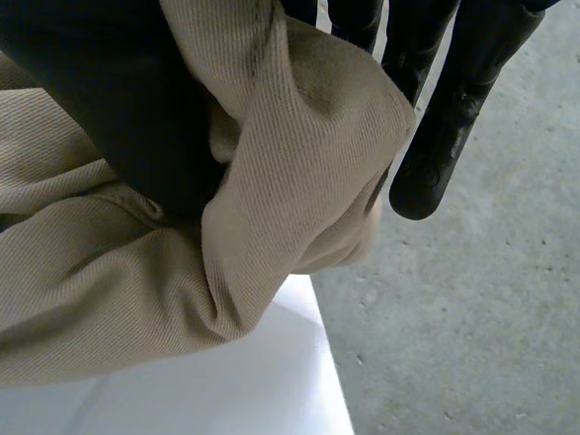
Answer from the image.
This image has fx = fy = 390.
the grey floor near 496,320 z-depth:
534 millimeters.
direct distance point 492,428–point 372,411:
187 millimeters.
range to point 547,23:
440 millimeters.
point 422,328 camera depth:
530 millimeters.
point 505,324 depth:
536 millimeters.
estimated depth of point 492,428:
577 millimeters.
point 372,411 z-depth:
558 millimeters.
